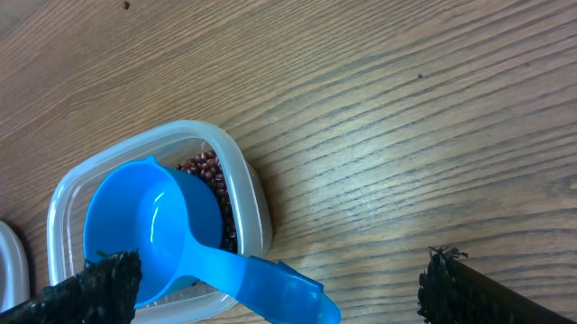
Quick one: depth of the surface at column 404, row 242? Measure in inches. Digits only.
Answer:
7.5
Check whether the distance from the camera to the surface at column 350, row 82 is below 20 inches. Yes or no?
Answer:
yes
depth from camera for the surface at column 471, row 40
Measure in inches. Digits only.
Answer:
7.5
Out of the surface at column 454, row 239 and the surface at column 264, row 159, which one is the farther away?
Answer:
surface at column 264, row 159
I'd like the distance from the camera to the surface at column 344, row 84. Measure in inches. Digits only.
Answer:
8.6
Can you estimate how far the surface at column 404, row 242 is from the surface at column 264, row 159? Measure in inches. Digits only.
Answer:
4.6
